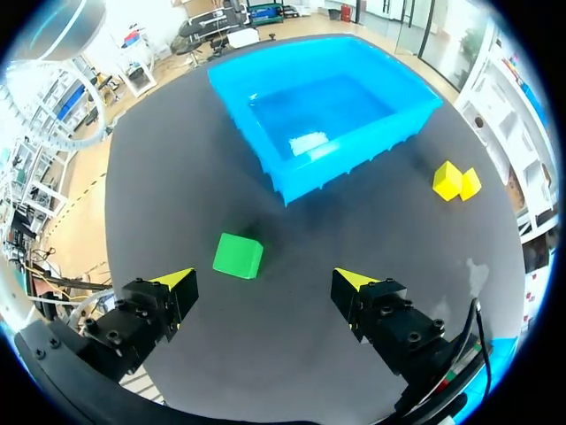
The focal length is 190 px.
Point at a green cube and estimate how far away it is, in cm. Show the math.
Pixel: (237, 255)
Endpoints: (233, 275), (243, 237)
Size in the image = √((243 - 233)² + (275 - 237)²) = 39 px
True size ≈ 2.9 cm
Depth = focal length × true size / size in the image = 190 × 2.9 / 39 = 14.1 cm
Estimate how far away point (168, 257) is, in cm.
16.9
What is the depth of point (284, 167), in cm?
10.4
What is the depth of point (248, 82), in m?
0.196
